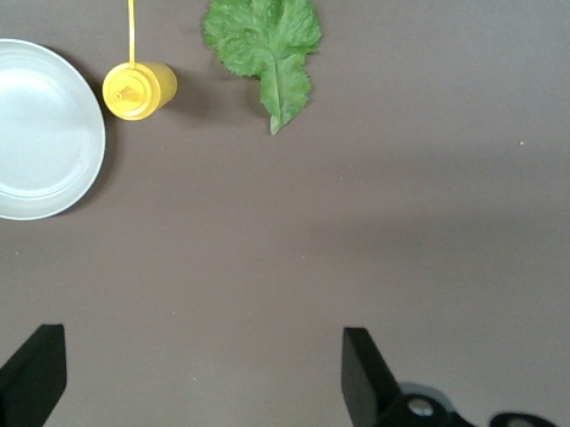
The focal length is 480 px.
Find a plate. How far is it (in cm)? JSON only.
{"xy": [14, 127], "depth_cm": 52.8}
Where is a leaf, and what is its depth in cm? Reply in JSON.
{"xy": [262, 28], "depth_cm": 49.9}
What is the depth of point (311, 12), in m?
0.493
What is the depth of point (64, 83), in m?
0.513
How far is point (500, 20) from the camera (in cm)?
51.0
